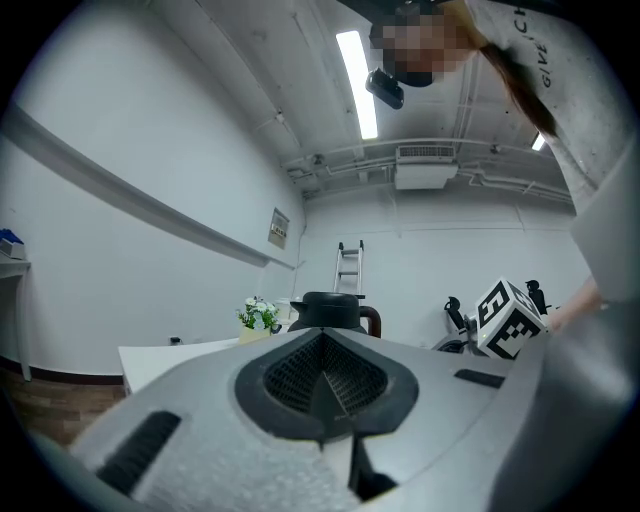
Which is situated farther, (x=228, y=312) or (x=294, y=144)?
(x=294, y=144)

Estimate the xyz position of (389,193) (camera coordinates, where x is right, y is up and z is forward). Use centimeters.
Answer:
(132.8, 119.2, 265.9)

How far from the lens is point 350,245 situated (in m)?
2.62

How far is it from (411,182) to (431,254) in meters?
1.26

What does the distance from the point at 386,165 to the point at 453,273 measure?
207.6 centimetres

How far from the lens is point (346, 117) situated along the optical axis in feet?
5.60

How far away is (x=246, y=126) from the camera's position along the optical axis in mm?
1606

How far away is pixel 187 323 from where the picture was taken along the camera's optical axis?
1086 millimetres

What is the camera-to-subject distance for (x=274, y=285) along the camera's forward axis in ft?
7.44

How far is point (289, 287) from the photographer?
102.57 inches

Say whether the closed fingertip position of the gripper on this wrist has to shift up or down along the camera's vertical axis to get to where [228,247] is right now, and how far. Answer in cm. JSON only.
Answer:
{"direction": "up", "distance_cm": 14.1}

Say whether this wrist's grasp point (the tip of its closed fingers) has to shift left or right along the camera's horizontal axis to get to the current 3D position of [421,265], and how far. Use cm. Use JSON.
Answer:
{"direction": "right", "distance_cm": 157.6}

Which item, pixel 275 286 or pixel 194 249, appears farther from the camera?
pixel 275 286

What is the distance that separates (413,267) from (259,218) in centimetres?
240.8

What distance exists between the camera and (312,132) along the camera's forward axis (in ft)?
6.45

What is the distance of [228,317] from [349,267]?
1.91 metres

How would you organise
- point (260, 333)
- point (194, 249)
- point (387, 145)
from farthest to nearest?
point (387, 145)
point (194, 249)
point (260, 333)

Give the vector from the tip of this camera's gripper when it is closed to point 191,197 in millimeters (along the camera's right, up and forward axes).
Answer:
(-1188, 580, 973)

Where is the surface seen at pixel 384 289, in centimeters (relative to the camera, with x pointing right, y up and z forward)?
(98.8, -53.7, 221.1)

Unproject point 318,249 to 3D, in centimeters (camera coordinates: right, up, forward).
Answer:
(-4.2, 10.2, 279.7)

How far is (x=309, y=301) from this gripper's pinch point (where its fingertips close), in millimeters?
108

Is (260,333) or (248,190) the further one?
(248,190)

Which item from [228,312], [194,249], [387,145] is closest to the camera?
[194,249]

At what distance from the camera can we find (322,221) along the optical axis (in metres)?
2.98

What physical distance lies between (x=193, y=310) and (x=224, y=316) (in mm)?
388

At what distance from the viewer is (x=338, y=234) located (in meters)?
2.77

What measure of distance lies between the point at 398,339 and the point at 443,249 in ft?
5.20
